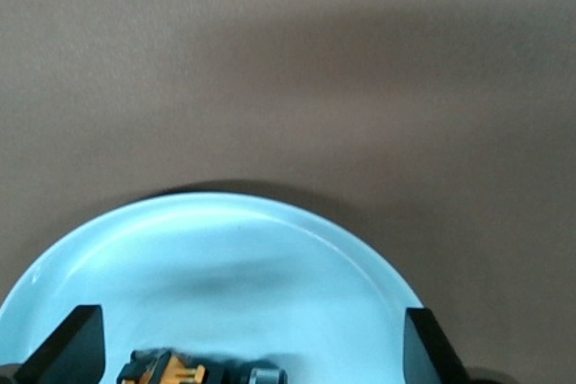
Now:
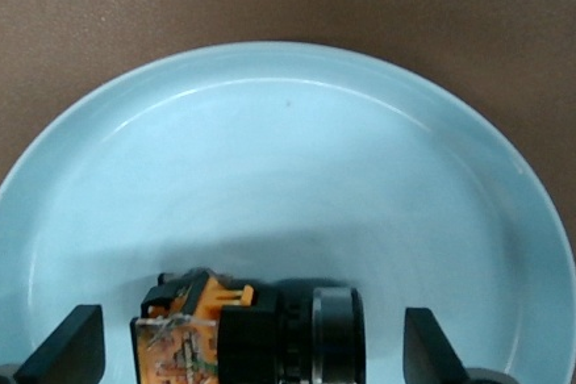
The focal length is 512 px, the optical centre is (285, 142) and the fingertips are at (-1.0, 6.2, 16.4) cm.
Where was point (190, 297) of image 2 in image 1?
[155, 374]
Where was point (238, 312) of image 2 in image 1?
out of view
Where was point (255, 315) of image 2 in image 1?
out of view
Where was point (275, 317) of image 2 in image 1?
out of view
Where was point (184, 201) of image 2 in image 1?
[155, 296]
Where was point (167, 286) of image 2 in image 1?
[138, 362]
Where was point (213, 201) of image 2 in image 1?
[178, 297]
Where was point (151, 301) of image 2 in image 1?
[125, 376]
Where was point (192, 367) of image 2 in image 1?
out of view
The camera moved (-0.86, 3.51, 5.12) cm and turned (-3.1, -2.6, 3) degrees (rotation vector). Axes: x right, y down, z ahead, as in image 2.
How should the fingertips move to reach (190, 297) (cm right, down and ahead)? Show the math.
In image 1: (155, 374)
Lens distortion: small
With the camera's turn undone = (155, 374) rotated by (3.1, 2.6, -3) degrees = (193, 345)
Disparity in y = 345 - 297 = 48 px
Pixels from centre = 345 - 142 = 203 px
Depth = (focal length * move down - pixels from centre * move ahead) / disparity = (512 * 3.51 - 203 * 5.12) / 48 = (1797.12 - 1039.36) / 48 = 757.76 / 48 = 15.8 cm
Right of the camera = (x - centre x) * depth / focal length = (190 - 285) * 15.8 / 512 = -2.9 cm
Down from the camera = (y - centre y) * depth / focal length = (297 - 142) * 15.8 / 512 = 4.8 cm
From the fingertips = (right, down, depth) - fingertips = (-2.9, 4.8, 15.8) - (-1.0, 6.2, 16.4) = (-1.9, -1.4, -0.6) cm
Is that point where the fingertips would close? maybe
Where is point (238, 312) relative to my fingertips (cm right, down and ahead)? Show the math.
In image 1: out of view, so can't triangulate
Estimated depth: about 14.7 cm
Right of the camera = (x - centre x) * depth / focal length = (238 - 285) * 14.7 / 512 = -1.3 cm
Down from the camera = (y - centre y) * depth / focal length = (312 - 142) * 14.7 / 512 = 4.9 cm
From the fingertips = (right, down, depth) - fingertips = (-1.3, 4.9, 14.7) - (-1.0, 6.2, 16.4) = (-0.3, -1.3, -1.7) cm
Is that point where the fingertips would close? maybe
